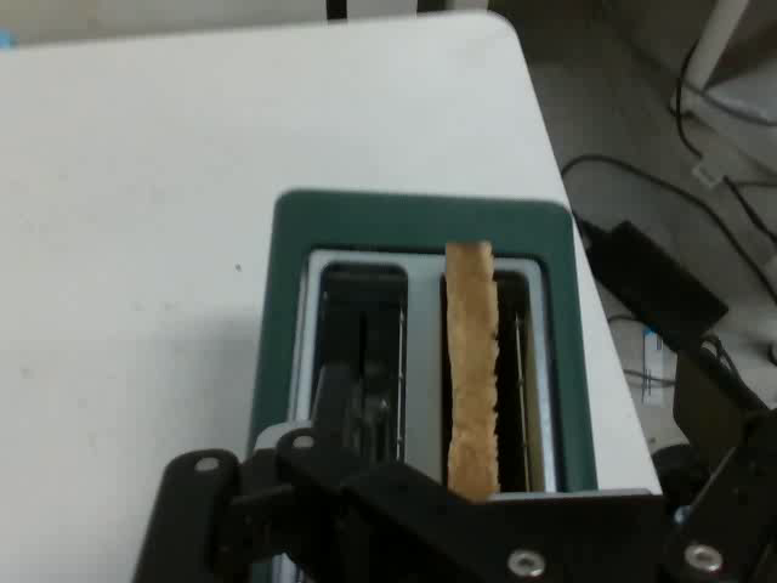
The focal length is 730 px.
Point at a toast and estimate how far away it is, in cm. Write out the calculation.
Pixel: (469, 363)
Endpoints: (451, 371), (496, 370)
Size in the image = √((496 - 451)² + (371 - 370)²) = 45 px
Physical size ≈ 1.4 cm
Depth = focal length · physical size / size in the image = 730 · 1.4 / 45 = 22.7 cm
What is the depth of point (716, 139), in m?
1.35
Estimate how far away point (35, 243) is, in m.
0.49
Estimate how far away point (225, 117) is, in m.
0.54
